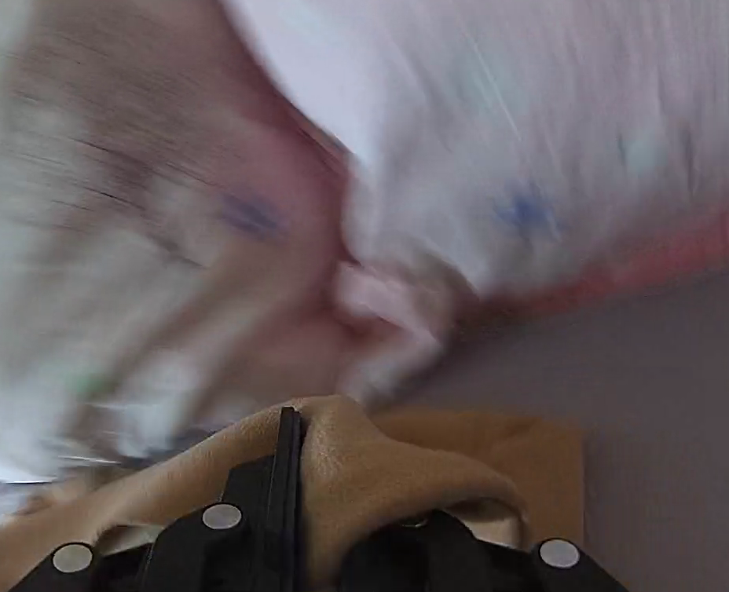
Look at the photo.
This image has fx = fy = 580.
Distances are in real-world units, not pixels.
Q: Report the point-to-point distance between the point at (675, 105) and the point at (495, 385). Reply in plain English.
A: Measured in 3D, the distance from the point at (675, 105) to the point at (495, 385) is 12.6 centimetres.
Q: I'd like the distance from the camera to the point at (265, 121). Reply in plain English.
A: The depth of the point at (265, 121) is 20.7 centimetres.
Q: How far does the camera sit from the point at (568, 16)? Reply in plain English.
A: Relative to the camera, the point at (568, 16) sits at a depth of 13.4 centimetres.
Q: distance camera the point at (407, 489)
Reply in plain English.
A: The distance from the camera to the point at (407, 489) is 7.4 centimetres.
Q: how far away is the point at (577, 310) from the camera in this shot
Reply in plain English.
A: The distance from the camera to the point at (577, 310) is 19.3 centimetres.
